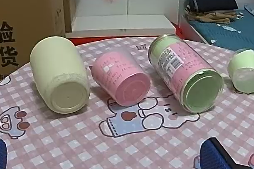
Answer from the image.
Ignore everything else; how wide is the tall green-and-pink cup at <184, 78> in millimeters? Format: JSON -> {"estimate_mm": 62}
What is the distance between the camera and the tall green-and-pink cup at <184, 78> in millimeters? Format: JSON -> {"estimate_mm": 313}
What's the depth to the cardboard box at <11, 13> in millimeters? Format: JSON -> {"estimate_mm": 1016}
Is the pink cup at <120, 78> more than 90 millimetres in width? Format: JSON -> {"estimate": false}
